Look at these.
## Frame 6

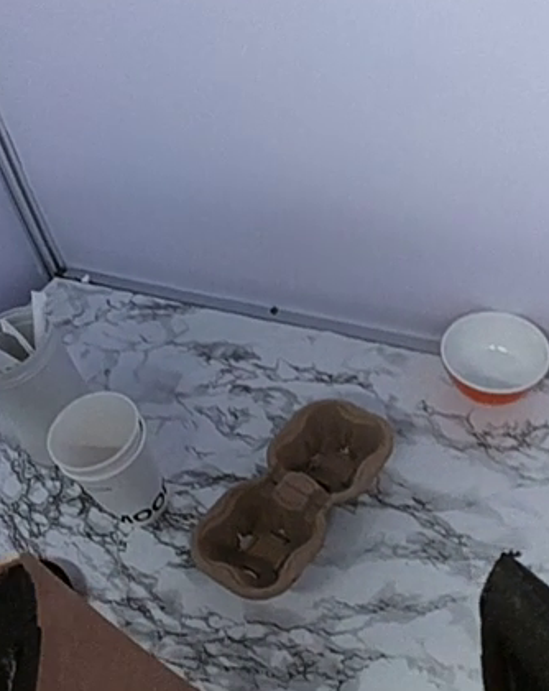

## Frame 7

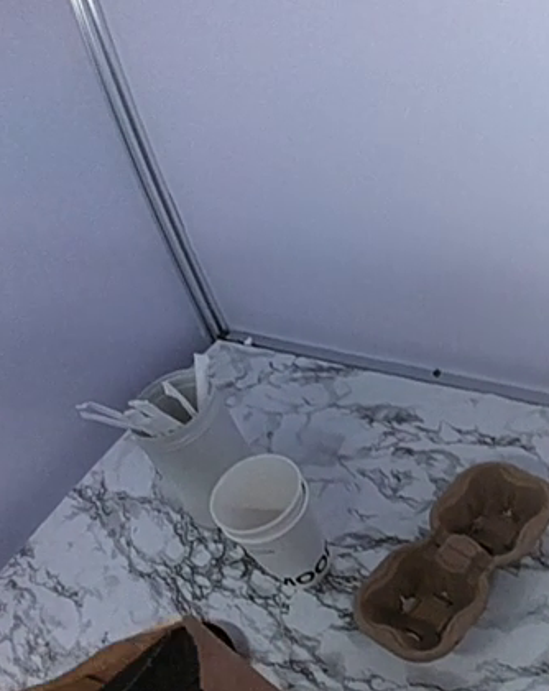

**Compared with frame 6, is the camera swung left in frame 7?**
Yes.

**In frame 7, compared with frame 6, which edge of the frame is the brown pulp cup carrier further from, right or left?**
Left.

